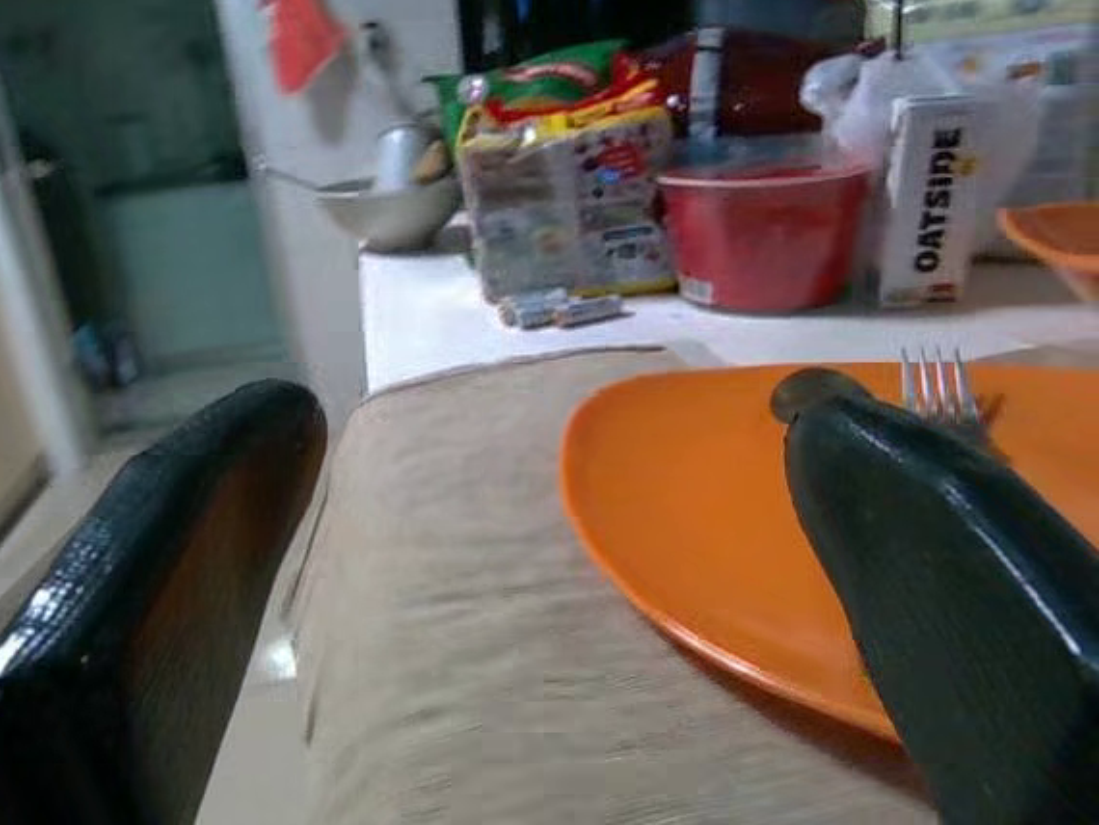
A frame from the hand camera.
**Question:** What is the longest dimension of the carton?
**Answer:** 11.4 centimeters

